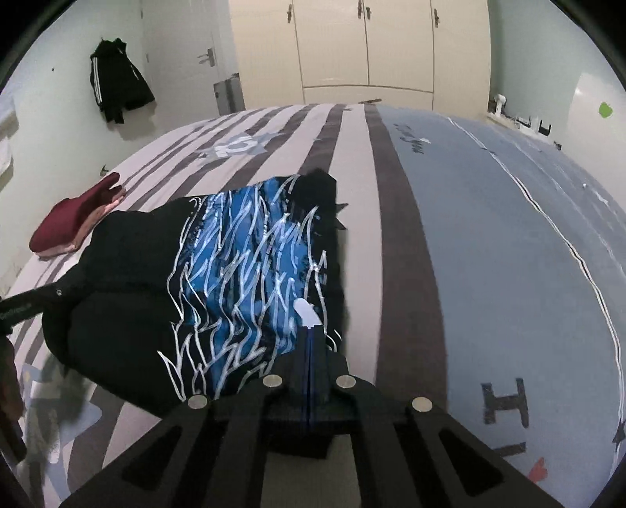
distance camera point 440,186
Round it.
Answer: About 0.25 m
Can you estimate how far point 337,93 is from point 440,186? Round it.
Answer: About 1.29 m
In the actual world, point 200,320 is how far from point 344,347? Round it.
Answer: About 0.09 m
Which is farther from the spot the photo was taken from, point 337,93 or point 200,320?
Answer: Point 337,93
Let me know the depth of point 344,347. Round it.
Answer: About 0.13 m
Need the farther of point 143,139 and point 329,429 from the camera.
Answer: Point 143,139
